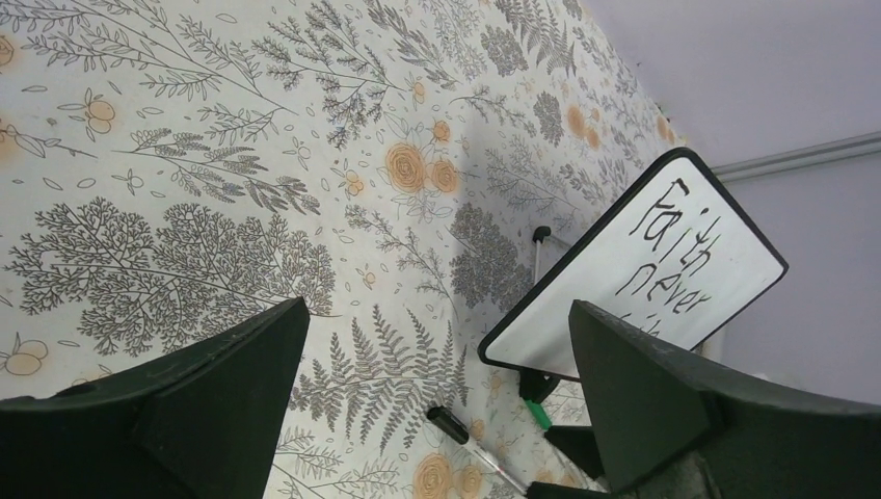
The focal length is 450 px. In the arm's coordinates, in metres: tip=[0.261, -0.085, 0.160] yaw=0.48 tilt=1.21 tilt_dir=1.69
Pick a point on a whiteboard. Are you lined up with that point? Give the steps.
Whiteboard: pixel (674, 262)
Spot straight below the gripper: (258, 321)
Gap right in the picture ≈ 0.280 m
Gap up in the picture ≈ 0.053 m
Picture right, in the arm's axes = (cos(yaw), sin(yaw)) = (cos(0.48), sin(0.48)) = (0.887, 0.462)
Picture up, in the arm's axes = (-sin(yaw), cos(yaw)) = (-0.462, 0.887)
Move = gap right × picture right + gap up × picture up = 0.280 × (0.887, 0.462) + 0.053 × (-0.462, 0.887) = (0.224, 0.176) m
New position = tip + move = (0.261, -0.085) + (0.224, 0.176) = (0.485, 0.091) m
Distance to move = √(0.224² + 0.176²) = 0.285 m
Lined up (within 0.02 m)? 0.285 ≥ 0.02, so no
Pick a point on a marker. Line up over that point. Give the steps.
Marker: pixel (438, 415)
Spot straight below the gripper: (258, 321)
Gap right in the picture ≈ 0.137 m
Gap up in the picture ≈ -0.066 m
Picture right, in the arm's axes = (cos(yaw), sin(yaw)) = (cos(0.48), sin(0.48)) = (0.887, 0.462)
Picture up, in the arm's axes = (-sin(yaw), cos(yaw)) = (-0.462, 0.887)
Move = gap right × picture right + gap up × picture up = 0.137 × (0.887, 0.462) + (-0.066) × (-0.462, 0.887) = (0.152, 0.005) m
New position = tip + move = (0.261, -0.085) + (0.152, 0.005) = (0.413, -0.080) m
Distance to move = √(0.152² + 0.005²) = 0.152 m
Lined up before the move (within 0.02 m)? 0.152 ≥ 0.02, so no
